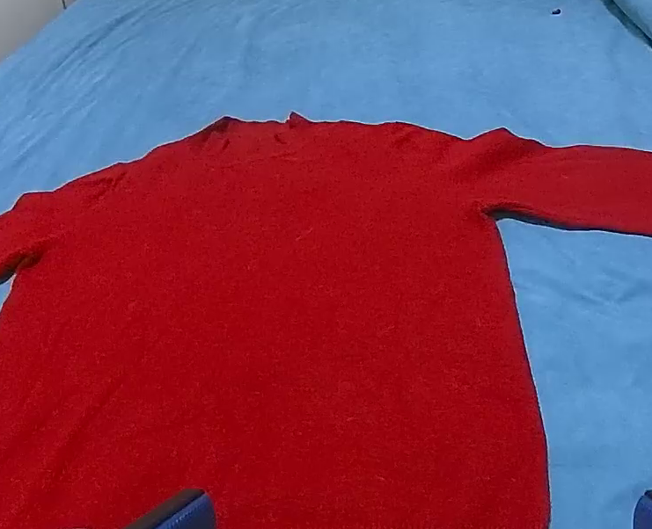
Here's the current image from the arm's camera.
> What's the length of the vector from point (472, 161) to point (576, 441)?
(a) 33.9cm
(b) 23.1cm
a
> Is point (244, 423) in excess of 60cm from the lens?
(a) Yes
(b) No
b
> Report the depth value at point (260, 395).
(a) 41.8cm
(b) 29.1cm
a
